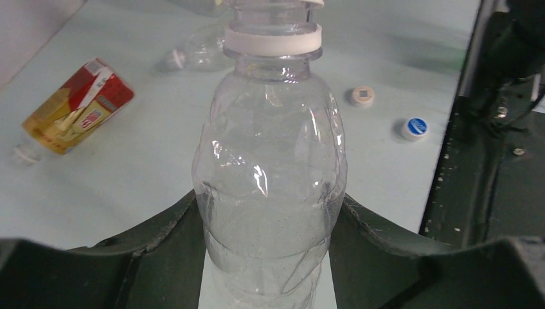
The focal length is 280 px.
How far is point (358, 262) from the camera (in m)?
0.09
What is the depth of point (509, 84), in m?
0.37
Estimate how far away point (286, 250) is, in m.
0.10
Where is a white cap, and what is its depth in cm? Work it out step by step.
Location: (415, 129)
Endpoints: (406, 138), (424, 120)
Apparent size = √((424 - 406)² + (138 - 120)²) = 25 px
True size ≈ 3.2 cm
Distance from the camera = focal length × true size / apparent size = 280 × 3.2 / 25 = 35.8 cm
